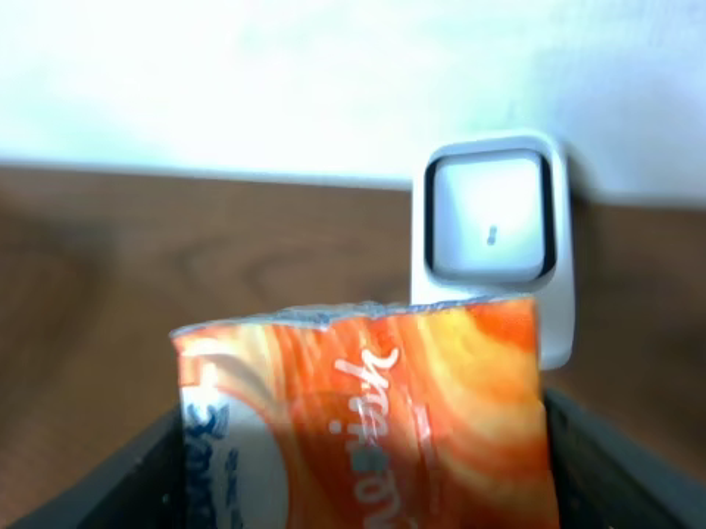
- What's the z-distance of the spot at pixel (202, 138) from the camera? (Unit: cm) Round it. Tell me briefly.
- It's 44cm away.
- Estimate the distance from the camera to the spot at pixel (333, 490). (Unit: cm) Round it. Tell me briefly.
- I'd say 8cm.
- Using depth, how far is the spot at pixel (333, 490) from the spot at pixel (202, 138)? (Unit: cm) Round it. Tell me briefly.
- Straight line: 42cm.
- The spot at pixel (271, 454) or the spot at pixel (562, 321), farther from camera? Tell me briefly.
- The spot at pixel (562, 321), by depth.
- Looking at this photo, what's the depth of the spot at pixel (69, 384)? (Unit: cm) Round it. Tell me briefly.
- Approximately 40cm.
- What is the depth value of the spot at pixel (490, 212)? (Unit: cm) Round it. Tell me briefly.
- The depth is 27cm.
- Please compute the straight-line distance between the spot at pixel (271, 454) and the spot at pixel (8, 178). (Unit: cm) Round it. Tell me briefly.
- Approximately 71cm.
- How far is the spot at pixel (490, 212) to the spot at pixel (562, 321)? (Unit: cm) Round it. Tell me briefly.
- The distance is about 7cm.
